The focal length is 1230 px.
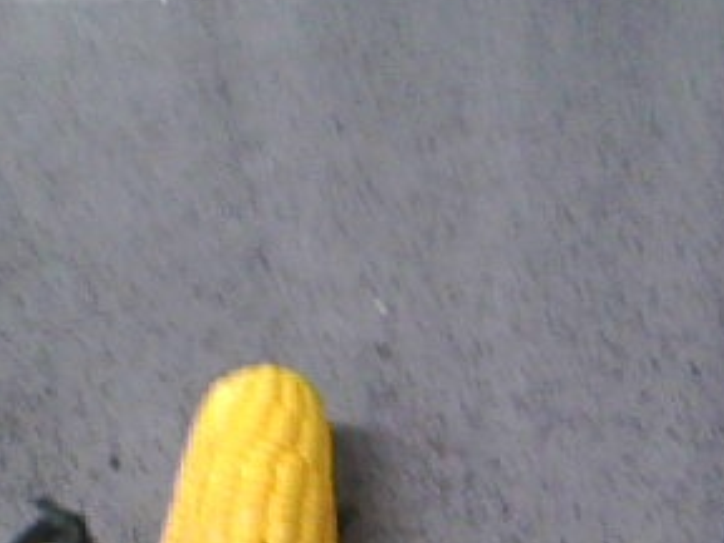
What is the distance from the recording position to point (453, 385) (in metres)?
0.41

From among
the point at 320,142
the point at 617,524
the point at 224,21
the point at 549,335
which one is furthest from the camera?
the point at 224,21

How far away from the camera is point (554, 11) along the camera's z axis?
1.997 ft

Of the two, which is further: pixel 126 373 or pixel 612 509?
pixel 126 373

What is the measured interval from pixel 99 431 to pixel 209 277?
0.08 meters

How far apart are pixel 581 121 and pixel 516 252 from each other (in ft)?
0.31

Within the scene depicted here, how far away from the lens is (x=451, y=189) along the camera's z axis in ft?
1.64

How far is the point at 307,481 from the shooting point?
1.112 feet

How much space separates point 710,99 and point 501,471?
0.23 meters

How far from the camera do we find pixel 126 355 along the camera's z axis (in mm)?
443

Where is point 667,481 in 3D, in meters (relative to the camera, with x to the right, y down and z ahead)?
(0.094, 0.064, 0.376)

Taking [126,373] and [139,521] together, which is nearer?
[139,521]

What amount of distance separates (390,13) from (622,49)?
0.399 ft

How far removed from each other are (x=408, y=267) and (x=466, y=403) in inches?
2.92

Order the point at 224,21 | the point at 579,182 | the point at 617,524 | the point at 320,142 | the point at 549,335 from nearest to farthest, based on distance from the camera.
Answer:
the point at 617,524
the point at 549,335
the point at 579,182
the point at 320,142
the point at 224,21

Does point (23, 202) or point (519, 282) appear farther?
point (23, 202)

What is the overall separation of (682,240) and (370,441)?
150mm

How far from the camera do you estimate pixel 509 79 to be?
56.3 cm

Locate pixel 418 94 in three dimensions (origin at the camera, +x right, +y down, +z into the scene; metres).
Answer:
(0.026, -0.081, 0.560)

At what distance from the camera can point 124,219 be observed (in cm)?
50.6

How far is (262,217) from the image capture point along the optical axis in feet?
1.64

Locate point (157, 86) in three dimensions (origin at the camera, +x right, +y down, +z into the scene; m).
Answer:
(-0.097, -0.087, 0.585)

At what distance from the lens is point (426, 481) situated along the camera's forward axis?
0.39m
